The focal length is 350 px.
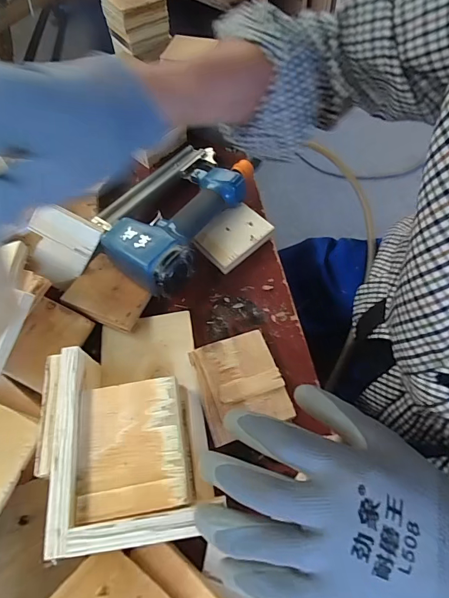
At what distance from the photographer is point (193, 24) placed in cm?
122.1

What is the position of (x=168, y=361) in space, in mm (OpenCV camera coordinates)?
(-65, 61, 403)

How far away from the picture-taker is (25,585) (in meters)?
0.314

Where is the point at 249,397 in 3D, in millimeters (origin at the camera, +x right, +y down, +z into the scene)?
(21, 91, 390)

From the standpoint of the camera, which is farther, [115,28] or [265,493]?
[115,28]

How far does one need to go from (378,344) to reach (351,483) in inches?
8.52

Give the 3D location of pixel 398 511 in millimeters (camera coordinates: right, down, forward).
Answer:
(102, 120, 259)

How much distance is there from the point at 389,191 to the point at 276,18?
1.117 m

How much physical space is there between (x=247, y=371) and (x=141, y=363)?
0.114 metres

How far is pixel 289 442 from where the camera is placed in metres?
0.279

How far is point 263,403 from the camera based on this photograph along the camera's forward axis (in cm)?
39.1

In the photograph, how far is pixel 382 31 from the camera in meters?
0.239

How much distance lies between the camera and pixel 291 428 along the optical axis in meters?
0.284

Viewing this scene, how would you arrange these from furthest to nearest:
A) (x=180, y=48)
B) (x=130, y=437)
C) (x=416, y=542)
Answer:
1. (x=180, y=48)
2. (x=130, y=437)
3. (x=416, y=542)

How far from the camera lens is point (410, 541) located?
257 mm

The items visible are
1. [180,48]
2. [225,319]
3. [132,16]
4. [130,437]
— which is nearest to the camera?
[130,437]

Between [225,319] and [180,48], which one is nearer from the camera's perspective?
[225,319]

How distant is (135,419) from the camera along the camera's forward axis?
32.0cm

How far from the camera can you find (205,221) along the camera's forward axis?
0.443 m

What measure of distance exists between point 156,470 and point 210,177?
0.330 metres

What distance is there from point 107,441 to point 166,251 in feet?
0.591

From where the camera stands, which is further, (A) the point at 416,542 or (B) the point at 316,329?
(B) the point at 316,329

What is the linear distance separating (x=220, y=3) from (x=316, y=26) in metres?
1.304
